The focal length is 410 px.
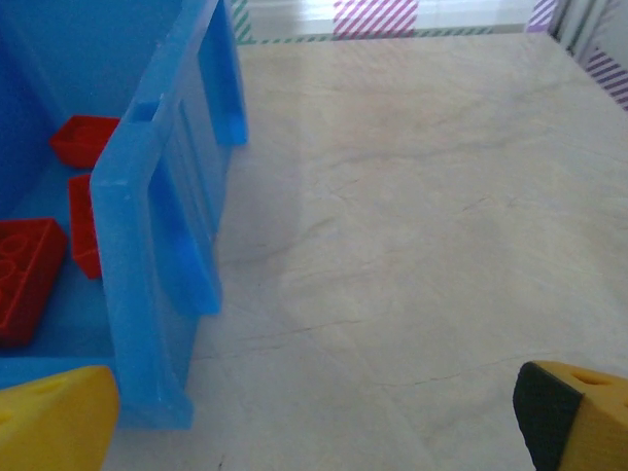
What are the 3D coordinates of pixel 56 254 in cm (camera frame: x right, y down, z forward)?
(-13.6, 1.0, 21.1)

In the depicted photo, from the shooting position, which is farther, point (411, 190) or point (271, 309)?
point (411, 190)

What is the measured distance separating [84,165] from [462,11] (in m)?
0.387

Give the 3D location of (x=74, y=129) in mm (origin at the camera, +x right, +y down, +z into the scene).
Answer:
(-161, -72, 269)

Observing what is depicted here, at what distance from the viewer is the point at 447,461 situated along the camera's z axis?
15.8 cm

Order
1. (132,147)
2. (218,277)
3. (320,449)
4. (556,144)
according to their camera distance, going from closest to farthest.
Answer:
(132,147) → (320,449) → (218,277) → (556,144)

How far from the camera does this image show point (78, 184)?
227 mm

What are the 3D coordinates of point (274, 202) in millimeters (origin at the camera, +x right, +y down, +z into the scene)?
(-25, -21, 254)

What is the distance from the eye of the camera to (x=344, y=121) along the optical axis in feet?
1.019

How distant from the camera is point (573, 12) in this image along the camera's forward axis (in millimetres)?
397

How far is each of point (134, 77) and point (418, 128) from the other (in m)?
0.202

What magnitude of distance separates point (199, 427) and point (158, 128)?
12.2cm

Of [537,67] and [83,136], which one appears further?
[537,67]

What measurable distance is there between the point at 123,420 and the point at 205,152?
0.125 metres

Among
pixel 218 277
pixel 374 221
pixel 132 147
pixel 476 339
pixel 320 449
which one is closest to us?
pixel 132 147

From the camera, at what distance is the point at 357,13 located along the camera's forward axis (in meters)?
0.408

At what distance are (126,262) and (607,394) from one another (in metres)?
0.114

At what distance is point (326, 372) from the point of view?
182 millimetres

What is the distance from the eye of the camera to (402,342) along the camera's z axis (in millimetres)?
191

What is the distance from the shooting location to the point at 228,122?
10.84 inches

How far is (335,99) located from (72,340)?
0.253m

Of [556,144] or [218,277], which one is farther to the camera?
[556,144]

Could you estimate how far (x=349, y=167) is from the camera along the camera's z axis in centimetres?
27.5
